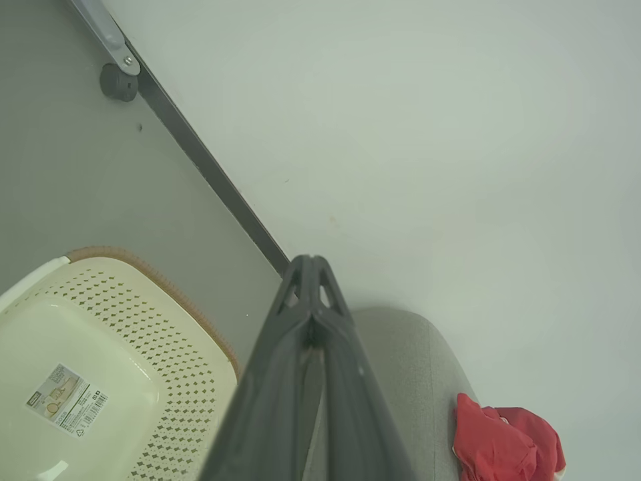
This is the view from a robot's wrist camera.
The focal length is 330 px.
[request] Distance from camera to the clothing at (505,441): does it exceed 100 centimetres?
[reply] no
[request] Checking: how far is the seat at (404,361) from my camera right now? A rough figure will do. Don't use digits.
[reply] sixty-five centimetres
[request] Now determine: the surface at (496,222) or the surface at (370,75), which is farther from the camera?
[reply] the surface at (496,222)
